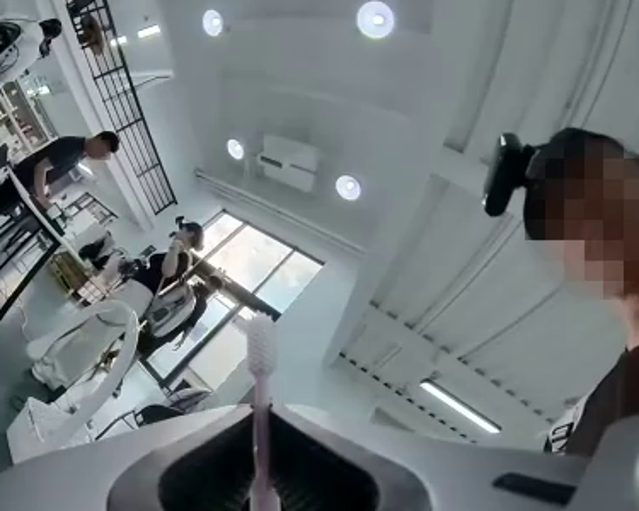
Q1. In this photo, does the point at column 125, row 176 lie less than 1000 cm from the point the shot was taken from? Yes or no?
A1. yes

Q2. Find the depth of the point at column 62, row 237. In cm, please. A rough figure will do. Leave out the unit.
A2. 120

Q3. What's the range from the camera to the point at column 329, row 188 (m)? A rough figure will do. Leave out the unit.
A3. 6.02

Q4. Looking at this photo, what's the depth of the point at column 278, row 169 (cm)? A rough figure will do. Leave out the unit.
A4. 587

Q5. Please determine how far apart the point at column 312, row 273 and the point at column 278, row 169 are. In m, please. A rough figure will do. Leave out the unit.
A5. 2.57

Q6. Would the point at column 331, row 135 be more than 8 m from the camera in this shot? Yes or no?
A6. no

